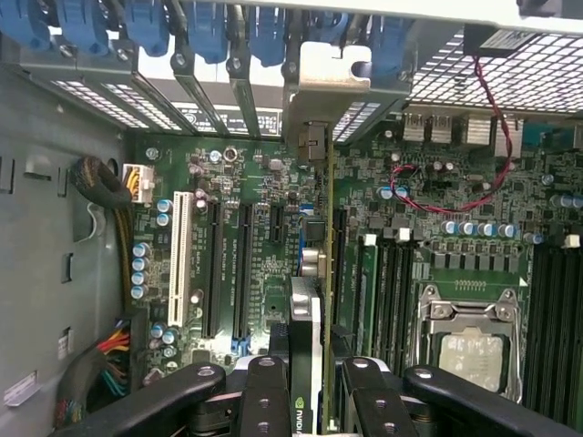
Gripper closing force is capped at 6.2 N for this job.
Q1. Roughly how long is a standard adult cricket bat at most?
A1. A cricket bat can be at most about 96.5 centimetres long.

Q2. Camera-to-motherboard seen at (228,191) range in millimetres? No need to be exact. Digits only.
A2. 239

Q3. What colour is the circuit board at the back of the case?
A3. Green

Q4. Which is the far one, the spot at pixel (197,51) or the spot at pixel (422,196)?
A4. spot at pixel (422,196)

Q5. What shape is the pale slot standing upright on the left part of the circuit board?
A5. Long, thin rectangle

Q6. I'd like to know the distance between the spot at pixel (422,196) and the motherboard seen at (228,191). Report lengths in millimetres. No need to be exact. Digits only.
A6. 131

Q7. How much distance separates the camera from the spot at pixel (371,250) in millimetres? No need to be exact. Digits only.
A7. 219

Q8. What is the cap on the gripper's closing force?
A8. 6.2 N

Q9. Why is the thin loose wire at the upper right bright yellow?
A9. It isn't yellow, it's red

